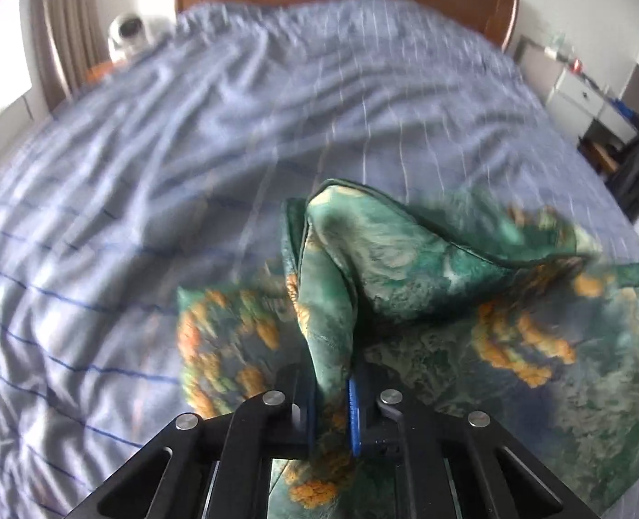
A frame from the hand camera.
How far away does the bed at pixel <169, 173> sit from the point where this was shot?
25.9 centimeters

What distance is point <105, 289> from the camera at?
17.2 centimeters

Taking depth into account, what's the distance between point <309, 97> and the bed at pixel <169, 173>?
26.3 centimeters

So how far away from us is point <310, 423> in this picture?
6.9 centimeters

